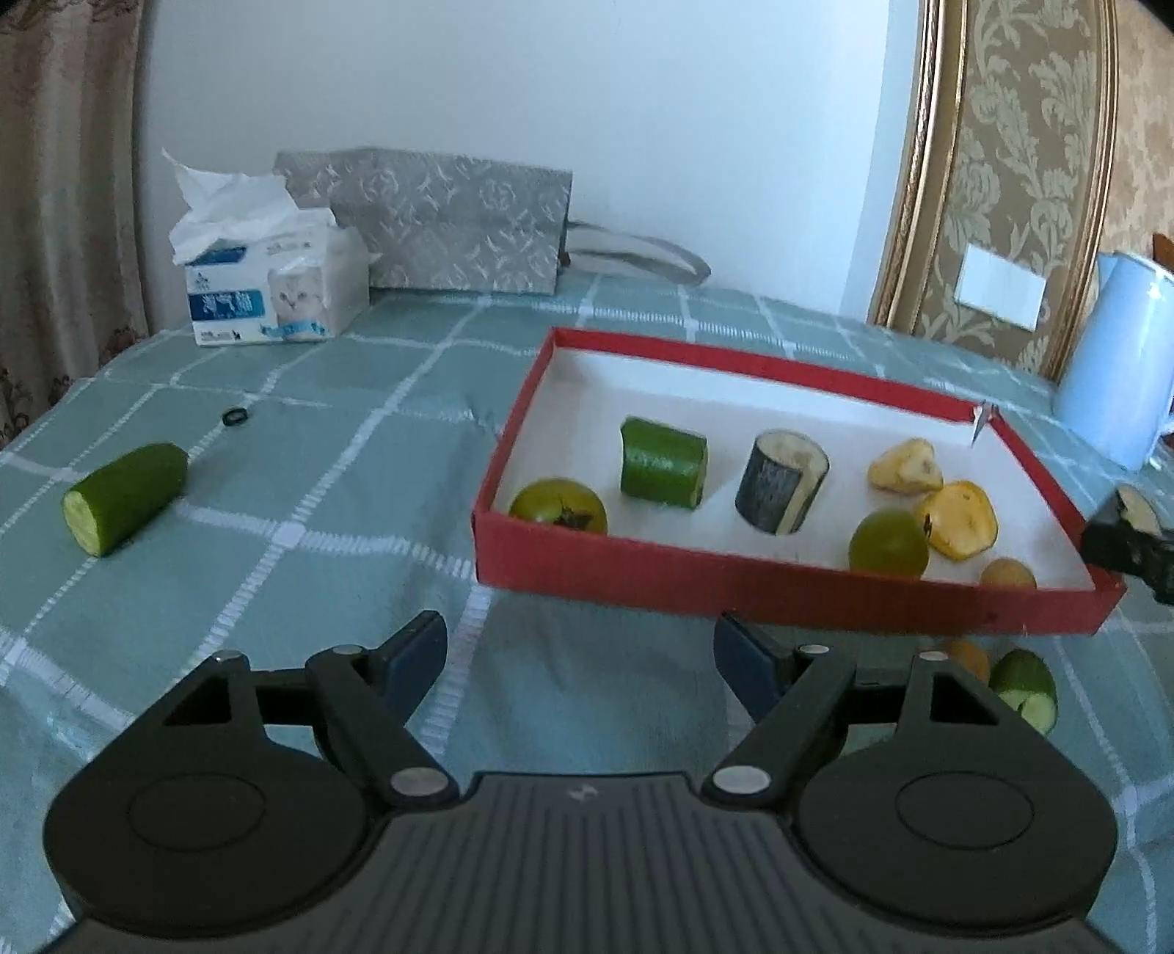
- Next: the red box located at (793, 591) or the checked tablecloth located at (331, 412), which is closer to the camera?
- The red box is the nearer one.
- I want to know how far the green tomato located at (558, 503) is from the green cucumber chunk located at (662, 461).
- approx 0.062 m
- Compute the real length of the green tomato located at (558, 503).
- close to 0.030 m
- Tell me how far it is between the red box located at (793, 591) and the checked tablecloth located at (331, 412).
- approx 0.254 m
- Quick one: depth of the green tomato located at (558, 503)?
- I'd say 0.183 m.
